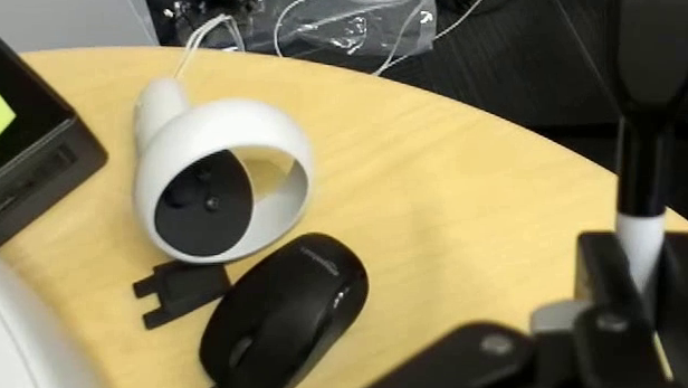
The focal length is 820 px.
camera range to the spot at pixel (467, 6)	59.2 inches
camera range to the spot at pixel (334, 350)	17.4 inches
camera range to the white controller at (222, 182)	18.7 inches
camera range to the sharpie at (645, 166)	6.1 inches
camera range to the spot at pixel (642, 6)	5.7 inches
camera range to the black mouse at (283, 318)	16.7 inches
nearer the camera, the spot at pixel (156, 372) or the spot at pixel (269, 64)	the spot at pixel (156, 372)
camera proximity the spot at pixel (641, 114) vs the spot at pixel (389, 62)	the spot at pixel (641, 114)
